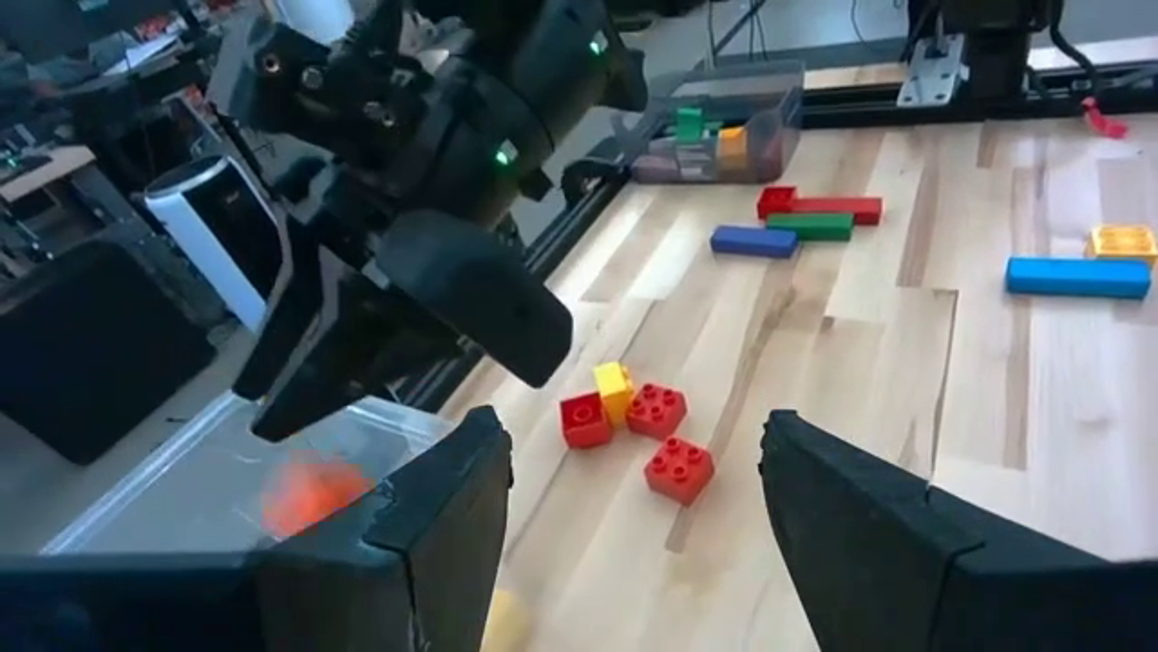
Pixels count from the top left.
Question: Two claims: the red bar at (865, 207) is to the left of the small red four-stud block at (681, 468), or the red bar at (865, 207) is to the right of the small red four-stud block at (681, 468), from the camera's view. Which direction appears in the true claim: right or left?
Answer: Right.

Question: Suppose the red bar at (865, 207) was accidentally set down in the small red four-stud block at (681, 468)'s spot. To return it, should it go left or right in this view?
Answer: Right.

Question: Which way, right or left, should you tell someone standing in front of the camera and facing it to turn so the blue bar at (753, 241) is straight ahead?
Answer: Left.

